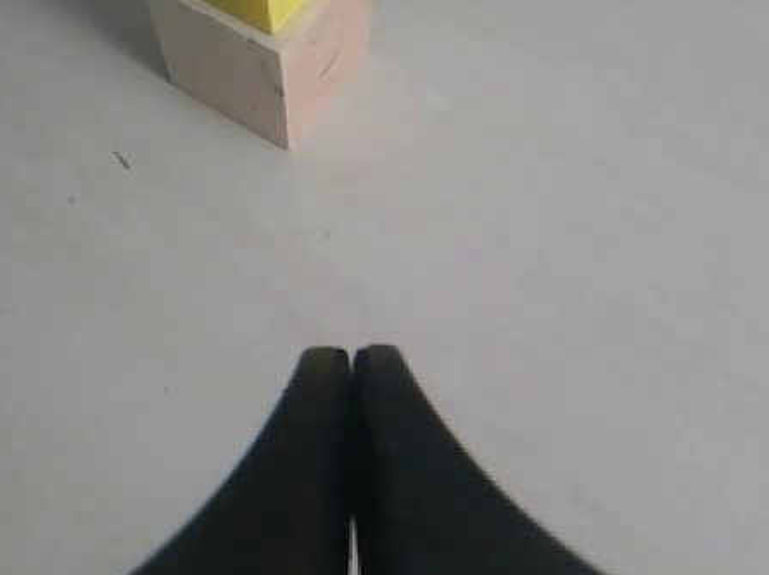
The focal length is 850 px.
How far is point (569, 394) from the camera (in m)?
0.38
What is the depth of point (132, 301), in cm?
40.1
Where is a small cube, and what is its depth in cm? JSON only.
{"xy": [261, 78], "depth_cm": 40.1}
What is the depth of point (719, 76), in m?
0.47
